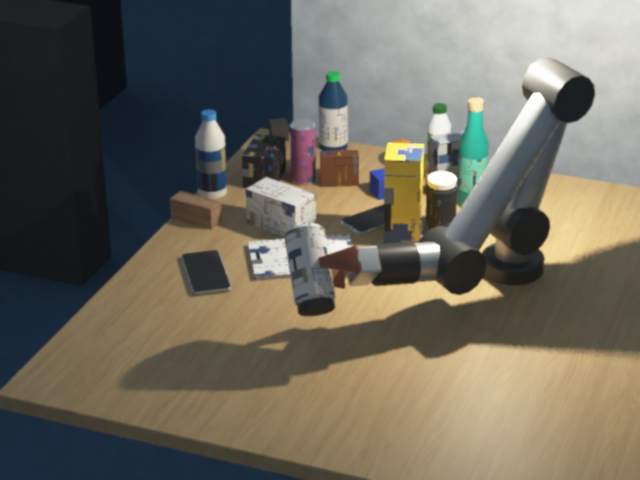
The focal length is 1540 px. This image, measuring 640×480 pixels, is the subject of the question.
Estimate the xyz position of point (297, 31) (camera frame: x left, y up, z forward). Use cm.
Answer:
(5.3, 49.1, 363.9)

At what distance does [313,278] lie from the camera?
2.663m

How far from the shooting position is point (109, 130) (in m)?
5.408

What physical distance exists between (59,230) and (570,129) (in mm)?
1604

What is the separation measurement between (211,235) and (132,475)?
2.841ft

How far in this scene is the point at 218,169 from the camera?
3.195 metres

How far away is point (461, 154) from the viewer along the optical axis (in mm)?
3120

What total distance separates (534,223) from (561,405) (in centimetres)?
42.5

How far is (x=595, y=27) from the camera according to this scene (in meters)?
3.366

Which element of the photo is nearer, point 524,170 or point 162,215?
point 524,170

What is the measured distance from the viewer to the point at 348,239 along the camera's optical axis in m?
3.042

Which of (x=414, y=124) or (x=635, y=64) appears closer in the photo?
(x=635, y=64)

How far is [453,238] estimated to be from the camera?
2758 mm

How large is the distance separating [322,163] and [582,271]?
61.5 cm

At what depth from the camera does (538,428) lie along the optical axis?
250.1cm

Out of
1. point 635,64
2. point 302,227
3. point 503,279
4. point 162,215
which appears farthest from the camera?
point 162,215

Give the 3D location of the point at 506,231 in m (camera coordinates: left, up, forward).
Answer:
(-0.344, 0.016, 2.848)
